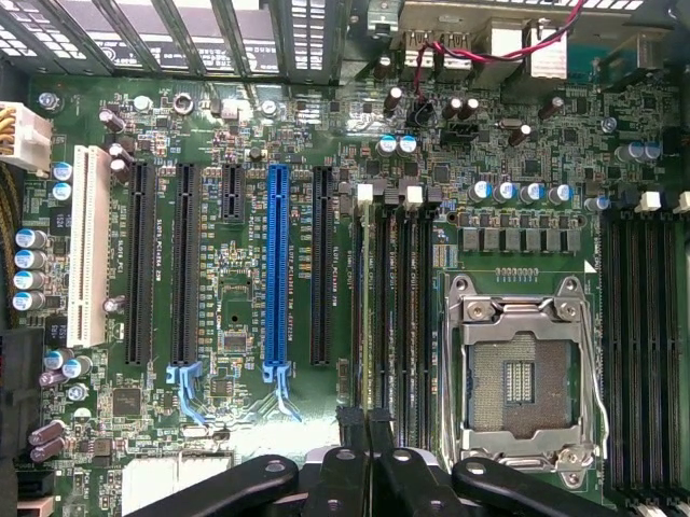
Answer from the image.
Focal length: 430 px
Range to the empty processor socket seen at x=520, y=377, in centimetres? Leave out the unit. 20.5
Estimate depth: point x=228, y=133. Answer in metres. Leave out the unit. 0.202
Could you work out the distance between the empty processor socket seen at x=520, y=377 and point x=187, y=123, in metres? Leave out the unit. 0.201
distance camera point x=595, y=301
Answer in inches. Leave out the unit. 8.4
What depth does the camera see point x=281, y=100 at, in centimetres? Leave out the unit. 20.5
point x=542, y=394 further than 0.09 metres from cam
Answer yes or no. Yes.
